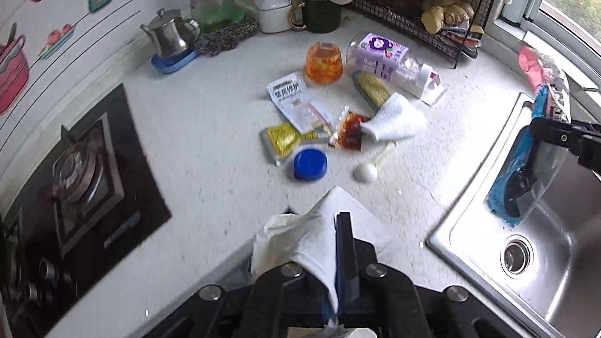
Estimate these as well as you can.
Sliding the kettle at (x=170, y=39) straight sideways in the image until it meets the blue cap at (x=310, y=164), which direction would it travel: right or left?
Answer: Right
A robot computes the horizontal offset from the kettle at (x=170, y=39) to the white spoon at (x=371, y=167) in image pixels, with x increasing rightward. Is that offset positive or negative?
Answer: Positive
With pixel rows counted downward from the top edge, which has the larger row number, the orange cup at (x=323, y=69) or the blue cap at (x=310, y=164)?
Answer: The blue cap
